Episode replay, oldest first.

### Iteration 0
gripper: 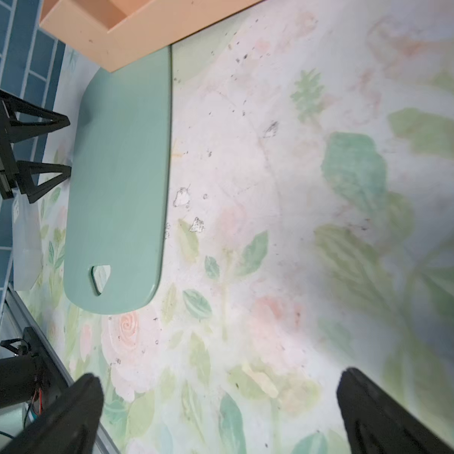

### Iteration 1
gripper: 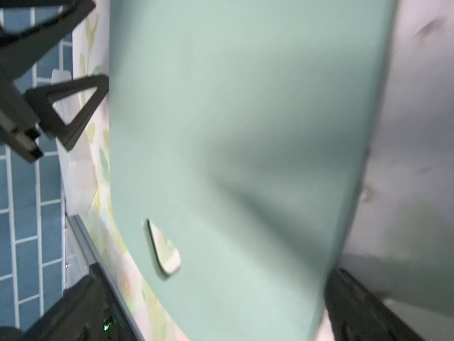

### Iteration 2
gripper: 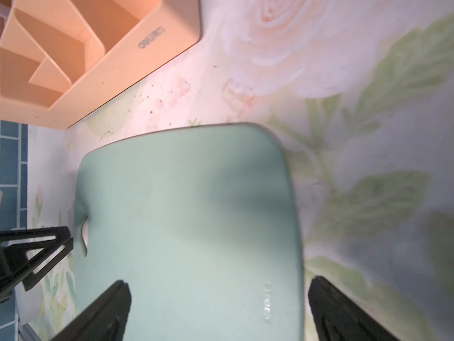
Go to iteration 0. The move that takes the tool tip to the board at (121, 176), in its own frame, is 0.112 m left, 0.006 m up and 0.244 m forward.
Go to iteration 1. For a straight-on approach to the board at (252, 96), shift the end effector 0.021 m right and 0.050 m up.
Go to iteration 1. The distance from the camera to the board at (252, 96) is 0.114 m.
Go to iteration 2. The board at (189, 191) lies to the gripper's left.
